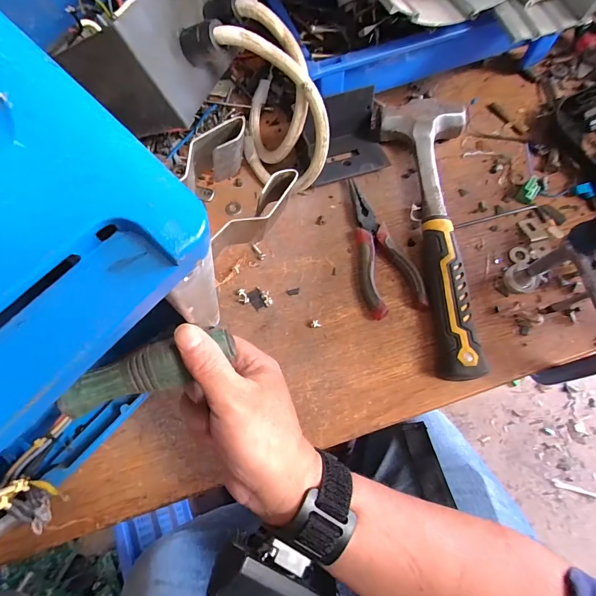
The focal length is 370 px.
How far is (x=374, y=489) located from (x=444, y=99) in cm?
43.4

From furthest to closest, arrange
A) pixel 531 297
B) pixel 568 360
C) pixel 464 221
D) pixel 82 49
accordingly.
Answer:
1. pixel 464 221
2. pixel 531 297
3. pixel 568 360
4. pixel 82 49

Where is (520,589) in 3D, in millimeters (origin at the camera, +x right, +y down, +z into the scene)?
(127, 167, 213)

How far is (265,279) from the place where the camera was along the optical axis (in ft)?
1.222

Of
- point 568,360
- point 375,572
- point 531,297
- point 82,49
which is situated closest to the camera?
point 375,572

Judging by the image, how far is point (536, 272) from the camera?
0.337 meters

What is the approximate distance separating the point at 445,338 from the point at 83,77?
0.375 meters

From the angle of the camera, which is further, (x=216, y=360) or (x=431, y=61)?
(x=431, y=61)

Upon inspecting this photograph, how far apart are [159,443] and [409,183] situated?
357 mm

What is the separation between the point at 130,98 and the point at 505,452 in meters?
0.997

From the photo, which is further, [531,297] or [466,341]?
[531,297]

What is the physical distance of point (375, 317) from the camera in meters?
0.353

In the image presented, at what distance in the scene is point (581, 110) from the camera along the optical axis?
16.23 inches

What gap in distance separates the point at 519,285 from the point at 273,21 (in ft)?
1.065

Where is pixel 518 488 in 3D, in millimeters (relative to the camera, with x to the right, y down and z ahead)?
(504, 436, 854)

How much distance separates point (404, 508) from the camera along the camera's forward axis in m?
0.241

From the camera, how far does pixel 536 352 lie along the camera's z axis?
0.337 meters

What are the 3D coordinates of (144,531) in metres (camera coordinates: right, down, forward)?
(-0.280, 0.424, 0.677)

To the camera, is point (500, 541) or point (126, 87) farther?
point (126, 87)

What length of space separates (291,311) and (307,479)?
169 millimetres

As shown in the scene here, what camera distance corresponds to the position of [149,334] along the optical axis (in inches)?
9.51

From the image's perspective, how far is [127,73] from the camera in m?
0.290

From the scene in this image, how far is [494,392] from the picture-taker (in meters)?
0.952
